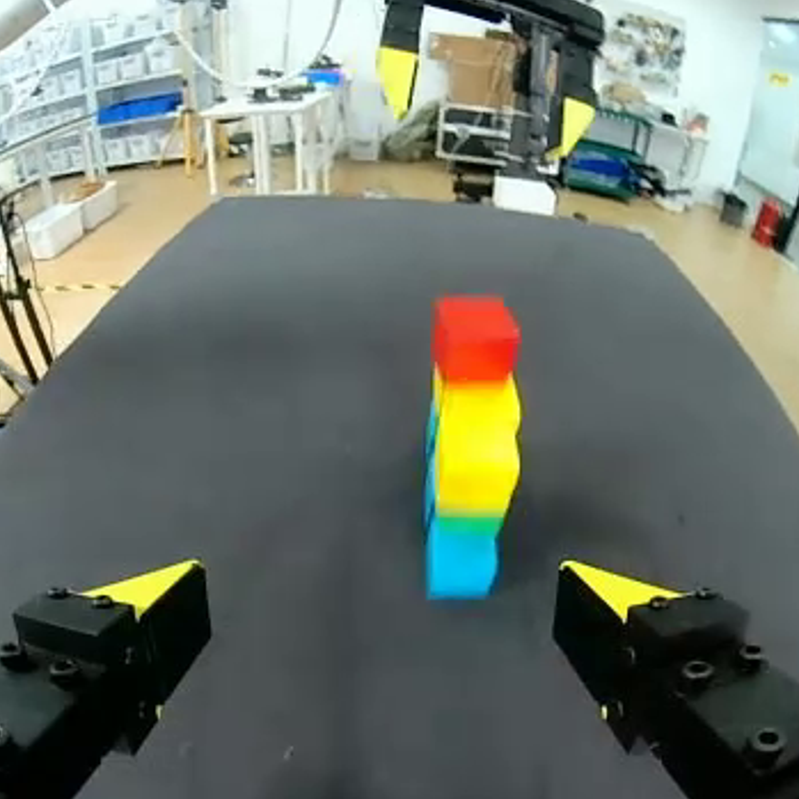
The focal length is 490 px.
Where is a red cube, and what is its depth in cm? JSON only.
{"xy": [479, 335], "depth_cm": 19.8}
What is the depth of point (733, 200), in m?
3.429
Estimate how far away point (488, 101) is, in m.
3.342
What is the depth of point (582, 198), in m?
3.399
